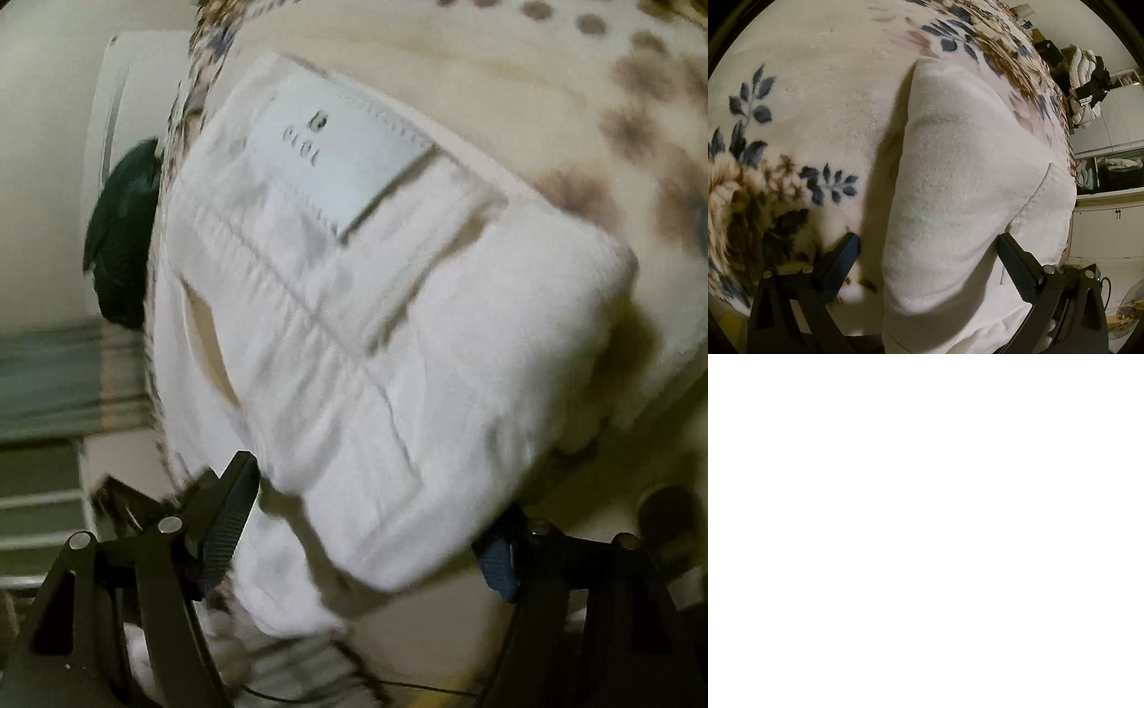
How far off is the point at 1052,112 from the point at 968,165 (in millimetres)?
351

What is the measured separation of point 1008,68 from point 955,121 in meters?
0.202

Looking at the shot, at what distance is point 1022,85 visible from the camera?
19.7 centimetres

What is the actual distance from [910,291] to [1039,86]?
401 millimetres

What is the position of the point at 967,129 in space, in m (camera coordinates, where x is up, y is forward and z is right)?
(0.031, 0.086, 0.022)

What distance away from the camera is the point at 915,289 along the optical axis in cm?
7.7

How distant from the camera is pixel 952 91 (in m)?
0.086

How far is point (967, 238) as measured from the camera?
0.087 m

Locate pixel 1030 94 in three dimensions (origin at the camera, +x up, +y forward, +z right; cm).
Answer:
(15.2, 20.7, 17.0)

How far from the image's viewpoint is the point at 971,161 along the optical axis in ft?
0.280

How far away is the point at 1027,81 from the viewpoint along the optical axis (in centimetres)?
21.4

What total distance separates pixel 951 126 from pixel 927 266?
74 mm

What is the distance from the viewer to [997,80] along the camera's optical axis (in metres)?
0.159

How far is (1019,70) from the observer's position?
0.667 ft

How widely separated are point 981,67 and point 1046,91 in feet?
0.876

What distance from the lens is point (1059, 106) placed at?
0.326 meters

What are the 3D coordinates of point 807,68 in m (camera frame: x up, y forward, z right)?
(0.074, 0.064, -0.076)

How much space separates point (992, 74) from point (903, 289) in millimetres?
223
